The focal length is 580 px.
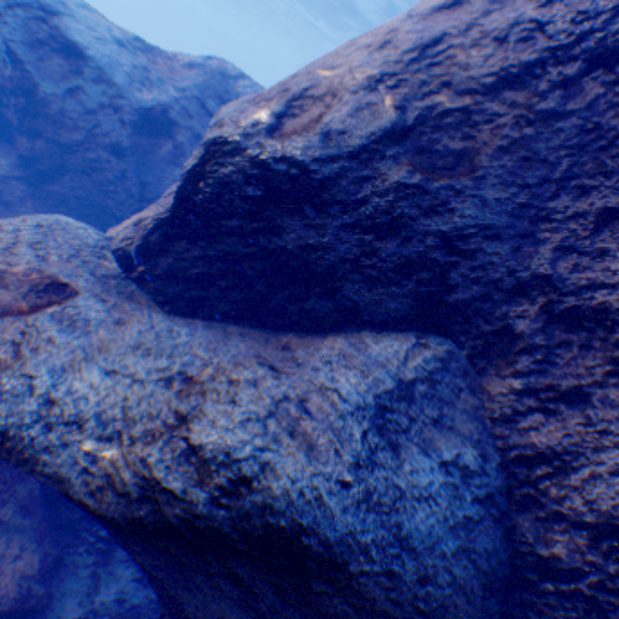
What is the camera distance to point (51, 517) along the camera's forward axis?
5545 millimetres

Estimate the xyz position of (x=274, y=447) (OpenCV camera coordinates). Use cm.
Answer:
(-16, 70, 322)

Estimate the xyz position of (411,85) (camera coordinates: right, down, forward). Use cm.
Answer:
(70, -155, 374)

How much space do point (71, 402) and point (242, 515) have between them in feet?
3.98

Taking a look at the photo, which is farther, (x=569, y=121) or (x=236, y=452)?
(x=569, y=121)

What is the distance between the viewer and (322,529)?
318 centimetres

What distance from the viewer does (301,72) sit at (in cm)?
423

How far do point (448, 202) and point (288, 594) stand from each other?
2.45 meters

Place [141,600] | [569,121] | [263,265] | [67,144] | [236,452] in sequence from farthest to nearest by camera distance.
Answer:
[67,144]
[141,600]
[263,265]
[569,121]
[236,452]

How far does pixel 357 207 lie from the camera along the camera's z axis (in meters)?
3.78

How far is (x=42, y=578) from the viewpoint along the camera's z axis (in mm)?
5416

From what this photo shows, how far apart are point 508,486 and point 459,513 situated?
410mm

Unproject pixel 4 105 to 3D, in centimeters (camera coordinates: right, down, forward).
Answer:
(-401, -276, 780)

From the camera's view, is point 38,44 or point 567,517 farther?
point 38,44

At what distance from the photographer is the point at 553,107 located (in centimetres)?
355

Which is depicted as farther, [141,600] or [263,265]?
[141,600]

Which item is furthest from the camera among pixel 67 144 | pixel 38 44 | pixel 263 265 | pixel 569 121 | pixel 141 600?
pixel 67 144

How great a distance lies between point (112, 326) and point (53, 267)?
36.4 inches

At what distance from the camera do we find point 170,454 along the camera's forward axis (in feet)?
10.7

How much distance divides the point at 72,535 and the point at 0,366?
7.81 feet

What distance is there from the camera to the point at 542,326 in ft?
11.8

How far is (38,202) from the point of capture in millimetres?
8380

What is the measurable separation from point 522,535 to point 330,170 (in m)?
2.54
